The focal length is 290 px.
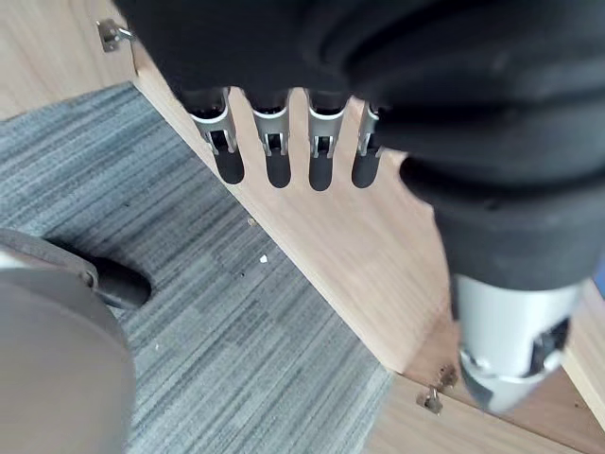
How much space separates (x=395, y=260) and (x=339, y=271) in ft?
0.522

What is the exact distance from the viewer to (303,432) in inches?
24.59

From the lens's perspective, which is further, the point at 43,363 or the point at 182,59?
the point at 43,363

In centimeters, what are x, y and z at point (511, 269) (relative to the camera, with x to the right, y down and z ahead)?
(3.2, 0.5, 4.7)

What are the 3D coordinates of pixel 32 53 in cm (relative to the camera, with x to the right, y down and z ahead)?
(-36.0, -23.4, 36.3)

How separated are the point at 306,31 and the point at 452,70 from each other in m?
0.023

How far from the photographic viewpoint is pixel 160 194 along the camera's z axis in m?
0.565

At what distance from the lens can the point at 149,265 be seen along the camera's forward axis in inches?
21.36

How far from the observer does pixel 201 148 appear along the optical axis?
0.573 meters

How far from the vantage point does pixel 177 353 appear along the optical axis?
54.3cm

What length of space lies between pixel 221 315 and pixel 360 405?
40.2 cm

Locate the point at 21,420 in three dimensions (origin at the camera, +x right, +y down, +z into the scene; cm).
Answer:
(-16.3, 10.4, 15.7)

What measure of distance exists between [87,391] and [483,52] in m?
0.275

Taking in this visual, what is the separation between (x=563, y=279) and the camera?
0.045m

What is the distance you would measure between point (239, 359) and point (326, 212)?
0.360 metres

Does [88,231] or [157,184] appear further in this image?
[157,184]

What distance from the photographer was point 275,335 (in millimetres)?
627

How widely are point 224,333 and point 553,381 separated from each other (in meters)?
0.574

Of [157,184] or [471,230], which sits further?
[157,184]

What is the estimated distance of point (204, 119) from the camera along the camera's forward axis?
4.36 inches

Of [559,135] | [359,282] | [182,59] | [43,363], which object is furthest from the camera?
[359,282]

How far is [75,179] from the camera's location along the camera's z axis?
0.509 meters

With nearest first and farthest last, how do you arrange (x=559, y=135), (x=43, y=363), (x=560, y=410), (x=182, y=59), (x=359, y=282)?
1. (x=559, y=135)
2. (x=182, y=59)
3. (x=43, y=363)
4. (x=560, y=410)
5. (x=359, y=282)
